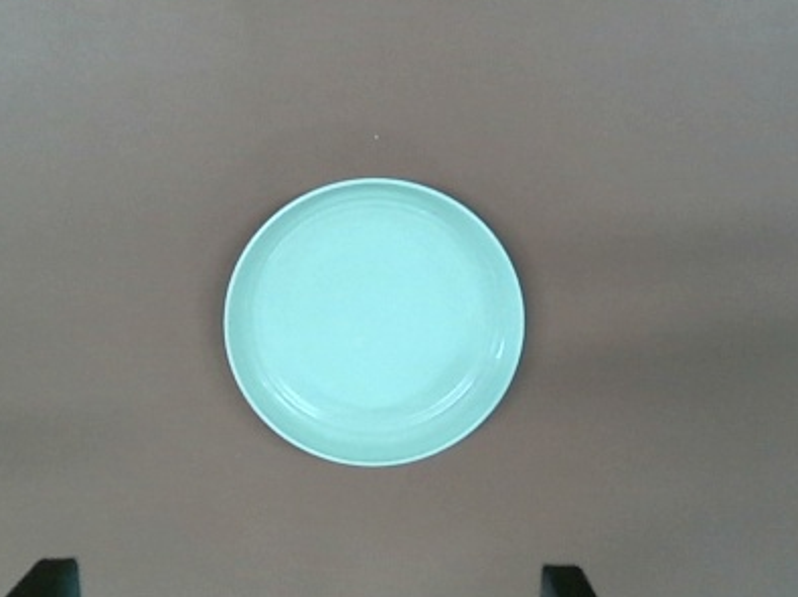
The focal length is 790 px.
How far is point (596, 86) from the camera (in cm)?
50.2
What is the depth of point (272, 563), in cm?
59.2
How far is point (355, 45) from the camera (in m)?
0.49
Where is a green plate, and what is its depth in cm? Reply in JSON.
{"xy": [375, 320], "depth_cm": 53.8}
